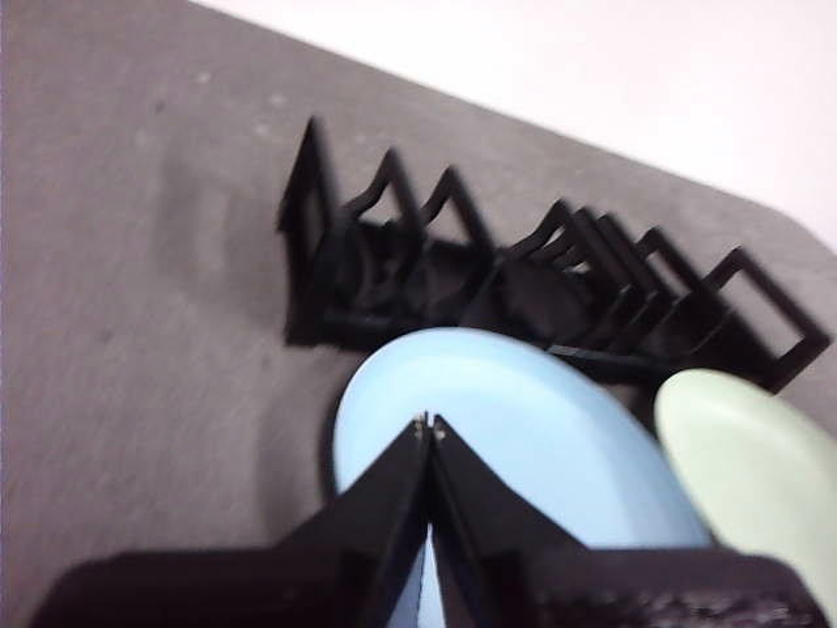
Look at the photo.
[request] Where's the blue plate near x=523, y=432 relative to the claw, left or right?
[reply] Right
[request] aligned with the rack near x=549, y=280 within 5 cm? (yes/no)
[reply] No
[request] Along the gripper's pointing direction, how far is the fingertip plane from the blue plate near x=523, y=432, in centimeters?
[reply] About 18.5 cm
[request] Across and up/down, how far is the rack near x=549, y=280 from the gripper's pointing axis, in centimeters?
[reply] Right: 9.0 cm and down: 5.8 cm
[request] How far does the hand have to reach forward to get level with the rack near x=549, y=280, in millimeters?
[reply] About 306 mm
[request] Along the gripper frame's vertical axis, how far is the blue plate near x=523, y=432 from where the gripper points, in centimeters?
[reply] Down: 11.3 cm
